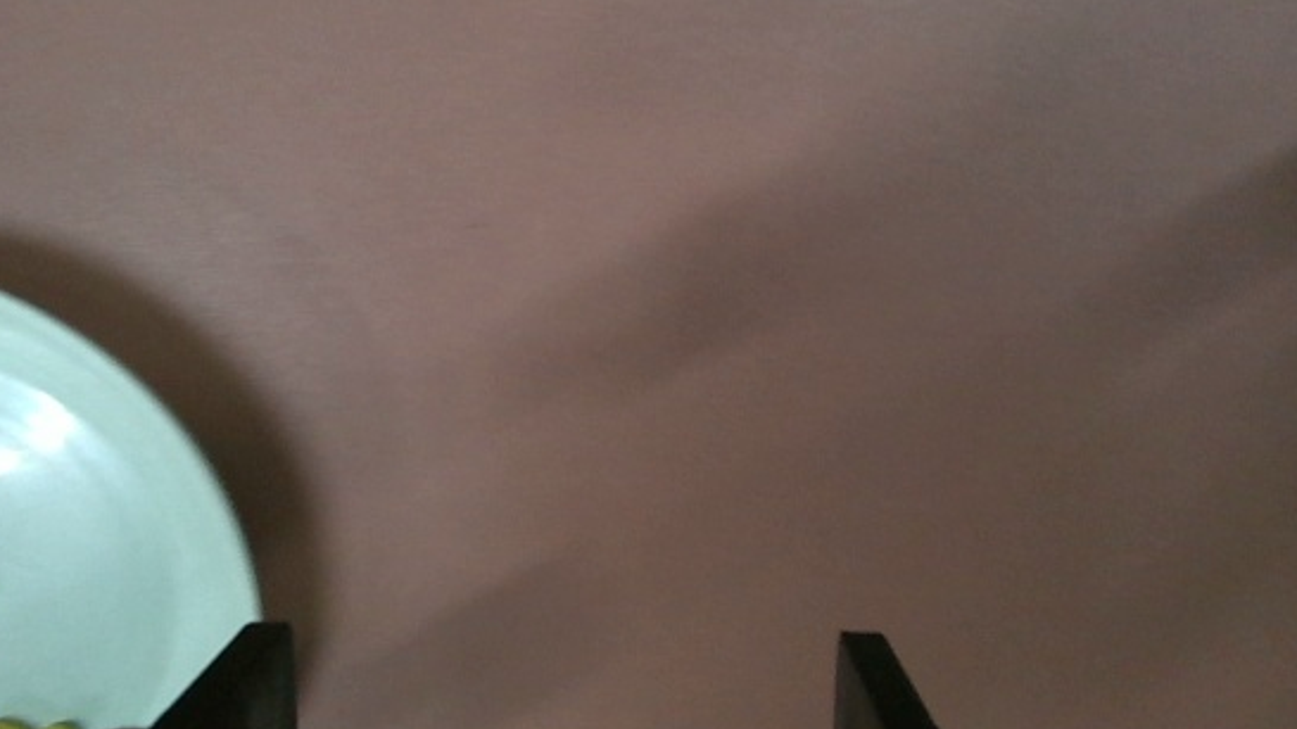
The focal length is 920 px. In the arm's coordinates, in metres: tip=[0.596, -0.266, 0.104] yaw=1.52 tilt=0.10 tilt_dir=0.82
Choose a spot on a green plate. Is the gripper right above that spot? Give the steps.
Green plate: at (24, 466)
Spot straight below the gripper: (561, 484)
Offset right in the image ≈ -0.147 m
Offset up in the image ≈ 0.014 m
Image right, in the arm's axes = (cos(yaw), sin(yaw)) = (cos(1.52), sin(1.52)) = (0.051, 0.999)
Image up, in the arm's axes = (-sin(yaw), cos(yaw)) = (-0.999, 0.051)
Move = offset right × image right + offset up × image up = -0.147 × (0.051, 0.999) + 0.014 × (-0.999, 0.051) = (-0.021, -0.146) m
New position = tip + move = (0.596, -0.266) + (-0.021, -0.146) = (0.575, -0.412) m
Length of the move = √((-0.021)² + (-0.146)²) = 0.148 m
Lined up (within 0.02 m)? 0.148 ≥ 0.02, so no
